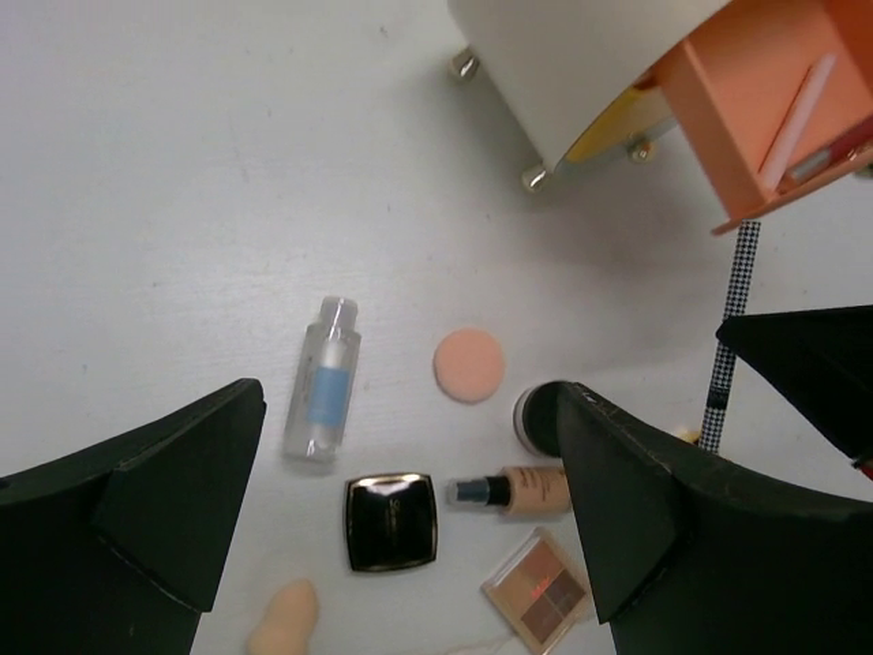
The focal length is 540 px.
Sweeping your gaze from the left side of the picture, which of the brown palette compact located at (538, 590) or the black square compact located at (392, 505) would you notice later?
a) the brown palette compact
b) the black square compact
a)
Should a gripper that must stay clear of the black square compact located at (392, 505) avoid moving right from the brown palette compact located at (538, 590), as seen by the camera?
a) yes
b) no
b)
